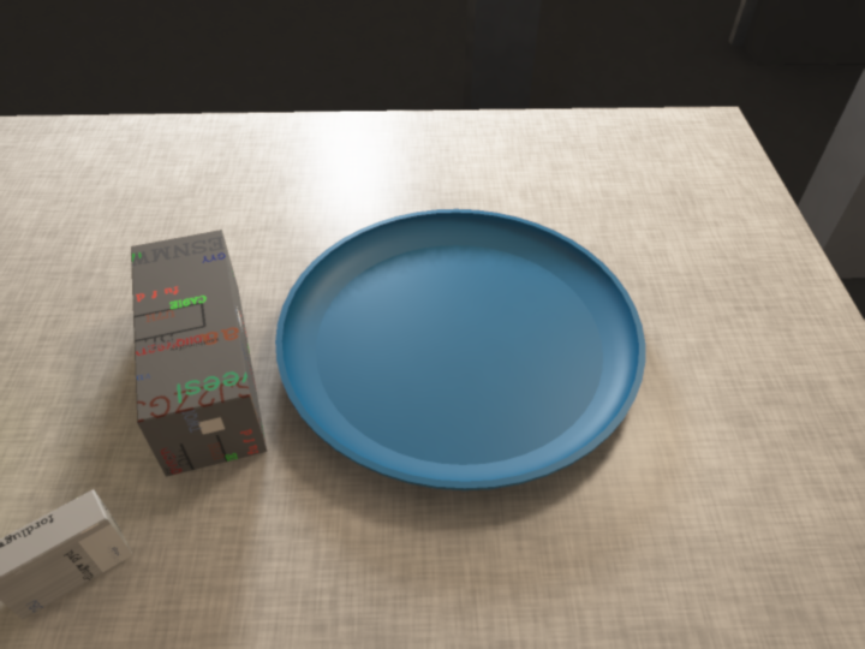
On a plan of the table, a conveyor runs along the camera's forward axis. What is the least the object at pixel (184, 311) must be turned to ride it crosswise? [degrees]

73

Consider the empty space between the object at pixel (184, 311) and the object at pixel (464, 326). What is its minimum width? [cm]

1.6

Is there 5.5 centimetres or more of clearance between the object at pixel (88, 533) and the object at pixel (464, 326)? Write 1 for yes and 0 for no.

1

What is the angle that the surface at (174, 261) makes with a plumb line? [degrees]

90

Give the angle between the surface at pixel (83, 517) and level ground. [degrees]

0

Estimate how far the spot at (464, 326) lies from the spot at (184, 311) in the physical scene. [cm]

17.8

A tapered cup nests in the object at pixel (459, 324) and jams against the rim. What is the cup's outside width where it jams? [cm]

22.6

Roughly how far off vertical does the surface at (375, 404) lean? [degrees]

90

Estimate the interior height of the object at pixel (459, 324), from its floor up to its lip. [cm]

1.6

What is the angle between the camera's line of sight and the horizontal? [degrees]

48

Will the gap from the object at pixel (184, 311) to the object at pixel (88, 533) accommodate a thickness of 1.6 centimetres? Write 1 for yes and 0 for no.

1

